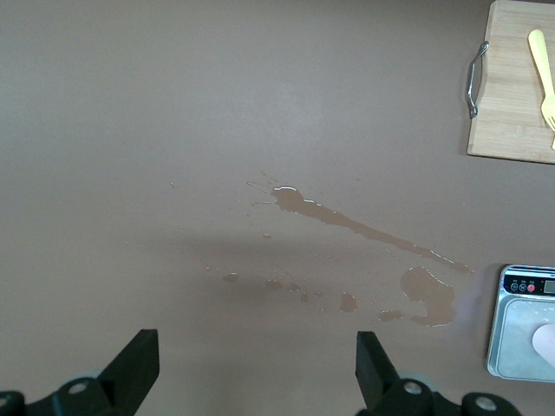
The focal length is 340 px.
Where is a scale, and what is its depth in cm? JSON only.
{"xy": [521, 354], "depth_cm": 56.5}
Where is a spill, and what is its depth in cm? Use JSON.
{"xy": [421, 286], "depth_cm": 58.6}
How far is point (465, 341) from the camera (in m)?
0.599
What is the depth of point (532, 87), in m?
0.536
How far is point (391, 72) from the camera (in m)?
0.540
